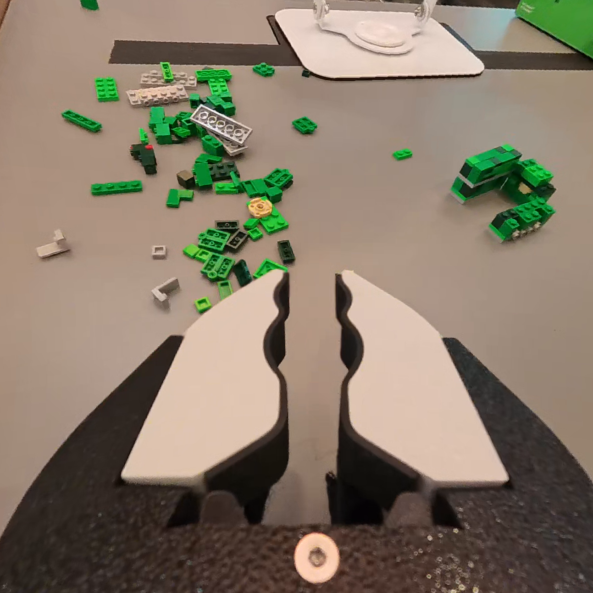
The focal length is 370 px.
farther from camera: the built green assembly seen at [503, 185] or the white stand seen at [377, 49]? That's the white stand.
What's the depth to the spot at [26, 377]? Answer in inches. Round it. Roughly 7 in.
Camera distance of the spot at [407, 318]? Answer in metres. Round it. Looks like 0.10 m.
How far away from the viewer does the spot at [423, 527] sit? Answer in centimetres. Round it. Close to 5 cm.
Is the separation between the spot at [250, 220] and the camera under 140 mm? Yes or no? No
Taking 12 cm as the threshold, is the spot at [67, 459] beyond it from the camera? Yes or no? No
